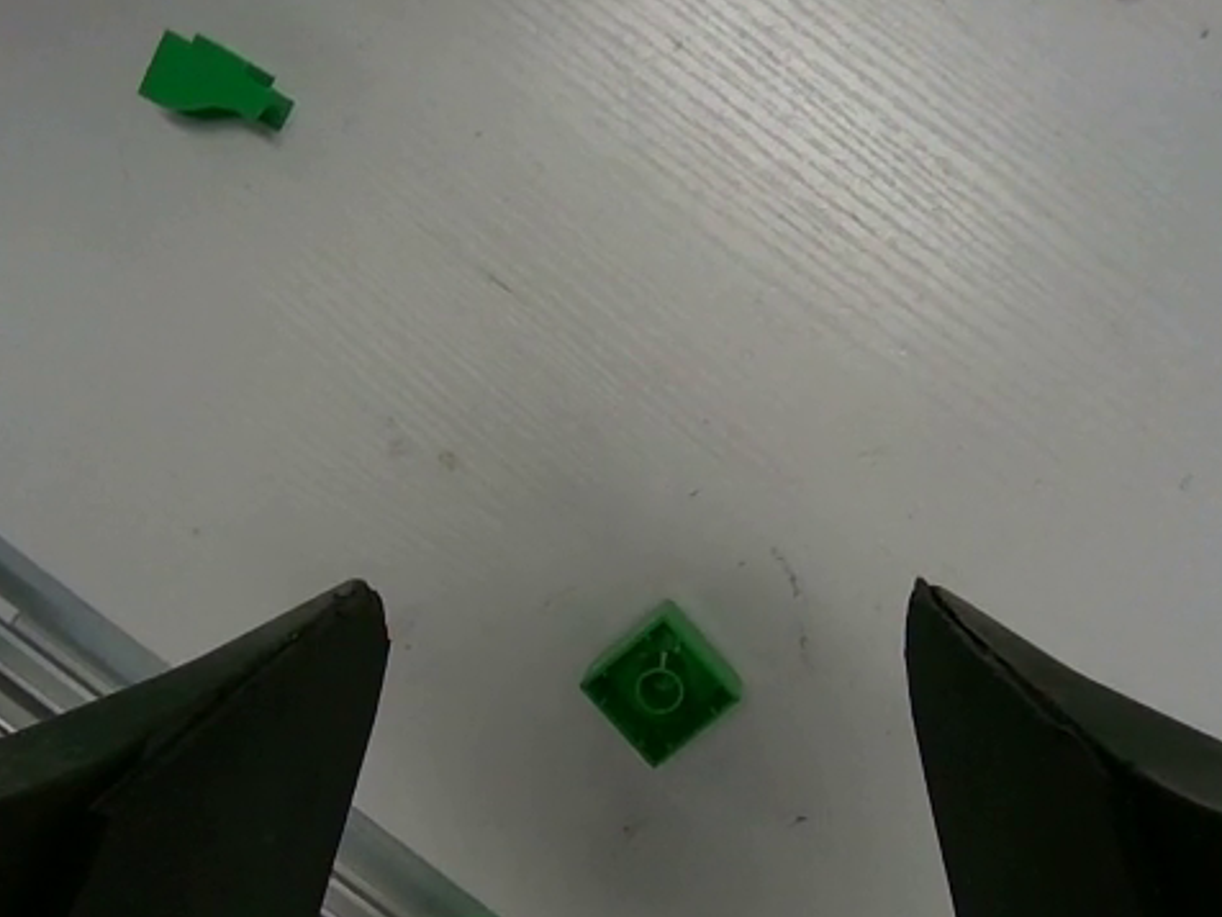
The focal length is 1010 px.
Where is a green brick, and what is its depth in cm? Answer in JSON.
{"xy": [661, 684], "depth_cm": 27.9}
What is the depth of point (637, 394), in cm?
28.6
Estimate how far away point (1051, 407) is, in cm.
27.9
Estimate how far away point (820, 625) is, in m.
0.293
